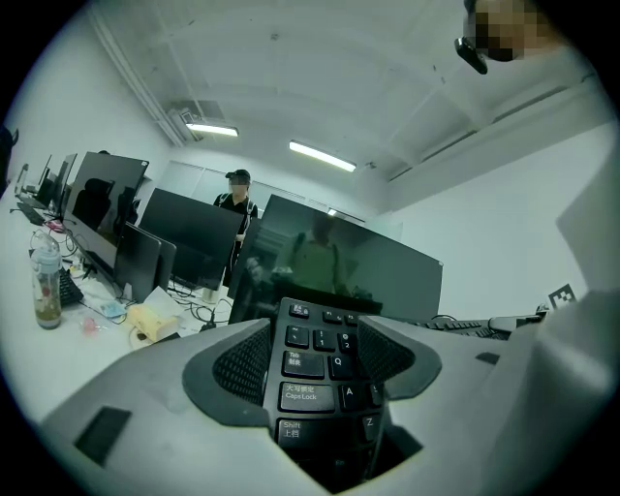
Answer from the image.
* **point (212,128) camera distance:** 1.88 meters
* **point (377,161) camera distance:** 2.93 meters
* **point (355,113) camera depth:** 1.95 meters
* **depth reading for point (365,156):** 2.80 meters
